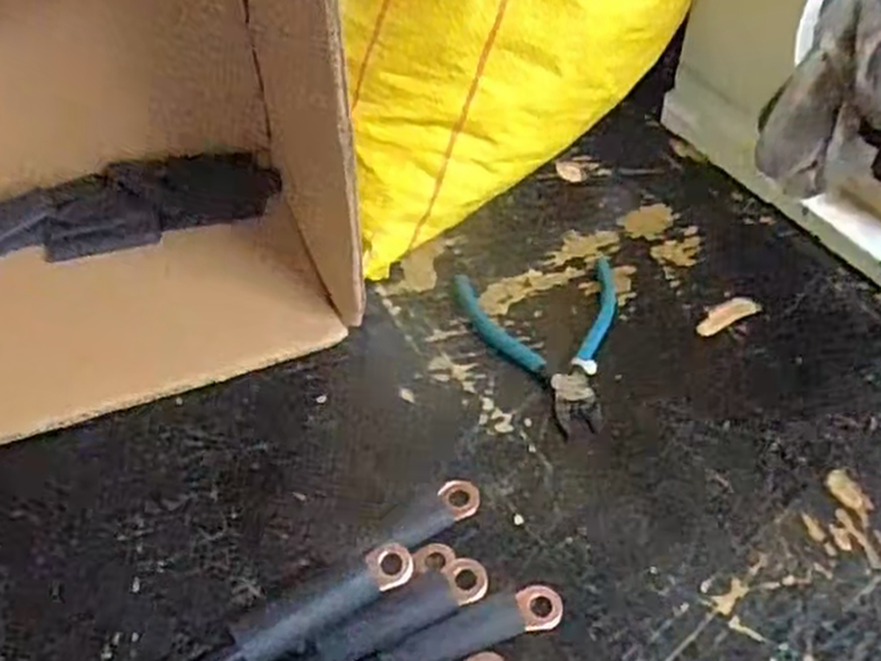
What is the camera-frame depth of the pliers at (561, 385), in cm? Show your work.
Edge pixels: (597, 261), (597, 429)
Real size parallel to the image plane ≈ 9.1 cm
Apparent size = 429 - 261 = 168 px
Focal length ≈ 870 px
Depth = focal length · real size / apparent size = 870 · 9.1 / 168 = 47.1 cm
